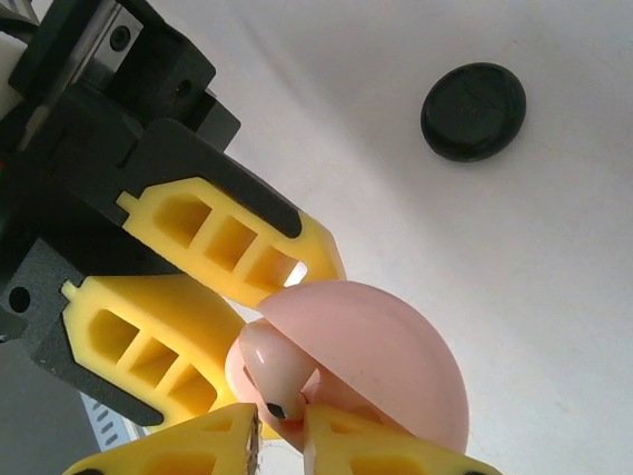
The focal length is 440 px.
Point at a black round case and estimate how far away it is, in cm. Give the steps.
Position in the image: (473, 111)
Opposite edges: (473, 63), (473, 161)
Apparent span = 161 − 63 = 98 px
True span ≈ 4.8 cm
Depth = focal length × true span / apparent span = 440 × 4.8 / 98 = 21.6 cm
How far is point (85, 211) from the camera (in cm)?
11.1
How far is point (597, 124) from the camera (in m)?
0.202
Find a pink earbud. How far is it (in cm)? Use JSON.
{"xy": [273, 372], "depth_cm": 8.1}
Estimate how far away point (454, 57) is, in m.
0.238
